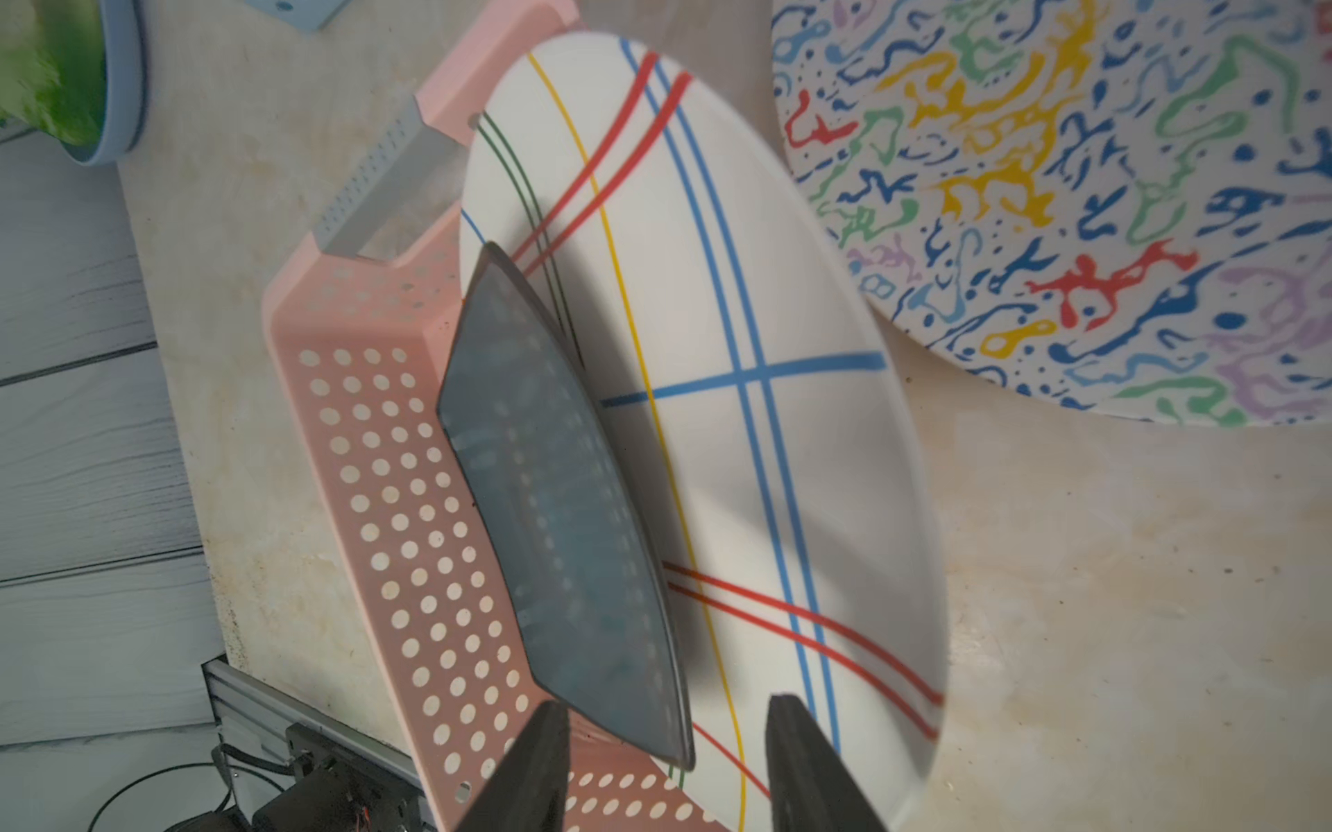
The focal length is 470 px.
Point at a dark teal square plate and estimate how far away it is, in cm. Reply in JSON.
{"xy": [549, 504], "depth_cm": 15.8}
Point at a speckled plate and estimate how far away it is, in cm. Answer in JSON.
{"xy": [1080, 216], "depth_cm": 14.2}
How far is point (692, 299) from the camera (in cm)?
10.4
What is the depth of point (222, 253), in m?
0.394
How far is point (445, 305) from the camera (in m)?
0.263
